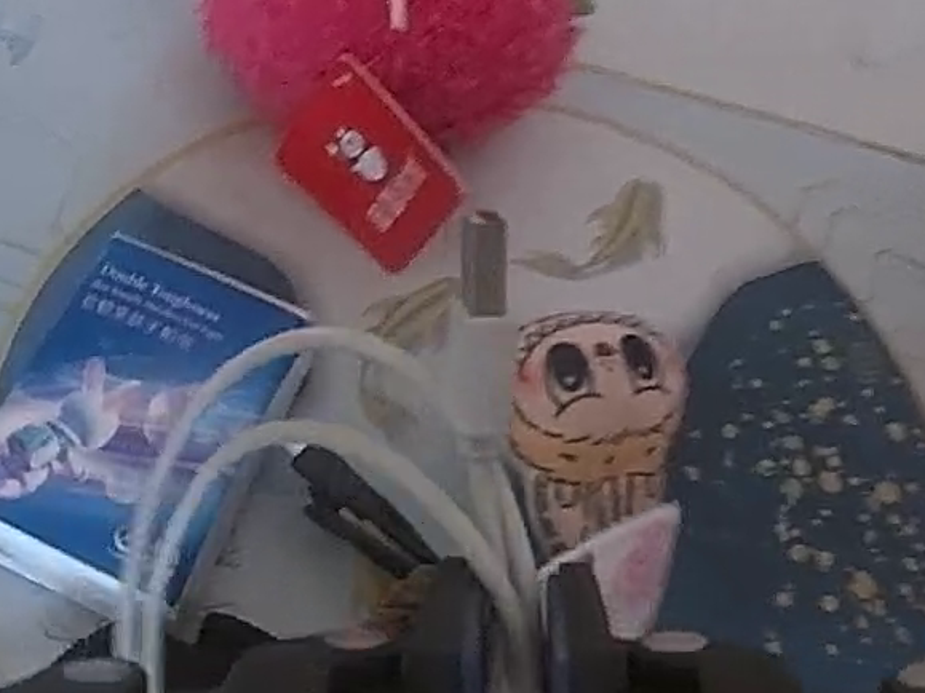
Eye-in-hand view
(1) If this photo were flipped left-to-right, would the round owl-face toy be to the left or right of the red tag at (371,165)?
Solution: Left.
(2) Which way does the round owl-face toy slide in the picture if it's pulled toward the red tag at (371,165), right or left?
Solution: Left.
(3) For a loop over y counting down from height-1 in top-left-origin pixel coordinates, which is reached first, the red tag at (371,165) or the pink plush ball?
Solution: The red tag.
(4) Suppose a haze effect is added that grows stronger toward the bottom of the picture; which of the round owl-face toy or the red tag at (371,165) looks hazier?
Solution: The round owl-face toy.
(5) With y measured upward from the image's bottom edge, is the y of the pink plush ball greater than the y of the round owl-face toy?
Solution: Yes.
